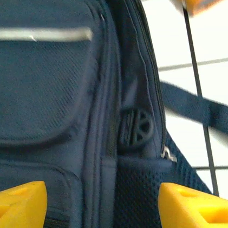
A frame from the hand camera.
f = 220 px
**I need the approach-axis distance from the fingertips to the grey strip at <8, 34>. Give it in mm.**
152 millimetres.

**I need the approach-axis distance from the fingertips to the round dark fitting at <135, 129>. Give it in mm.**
63 millimetres.

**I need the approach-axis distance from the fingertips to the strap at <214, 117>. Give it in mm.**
98 millimetres.

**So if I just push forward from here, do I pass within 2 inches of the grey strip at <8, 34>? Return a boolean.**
False

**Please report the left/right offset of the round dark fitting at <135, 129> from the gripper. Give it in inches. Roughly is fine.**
1 inch to the right.

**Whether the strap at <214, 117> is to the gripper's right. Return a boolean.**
True

